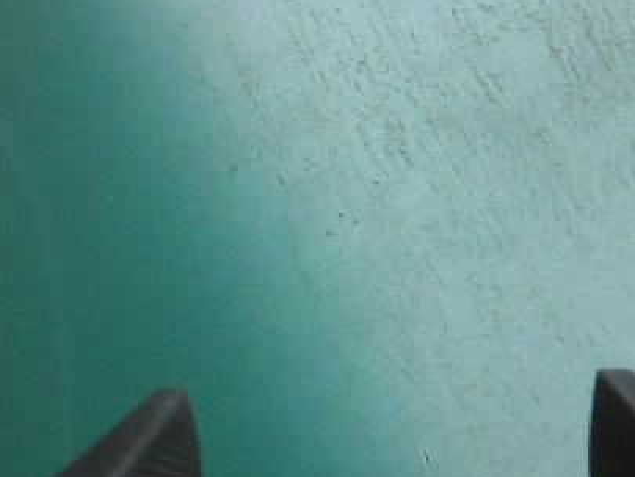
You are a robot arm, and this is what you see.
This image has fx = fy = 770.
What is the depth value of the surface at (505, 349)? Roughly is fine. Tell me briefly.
The z-distance from the camera to the surface at (505, 349) is 40 centimeters.
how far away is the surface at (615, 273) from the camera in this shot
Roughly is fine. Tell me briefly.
The camera sees the surface at (615, 273) at a depth of 41 centimeters.
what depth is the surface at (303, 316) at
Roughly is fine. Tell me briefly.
The distance from the camera to the surface at (303, 316) is 44 centimeters.
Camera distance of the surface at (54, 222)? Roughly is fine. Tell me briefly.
Measured from the camera, the surface at (54, 222) is 50 centimeters away.
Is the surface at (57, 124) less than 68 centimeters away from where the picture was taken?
yep
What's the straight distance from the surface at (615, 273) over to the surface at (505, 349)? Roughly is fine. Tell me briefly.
A string stretched from the surface at (615, 273) to the surface at (505, 349) would measure 7 centimeters.
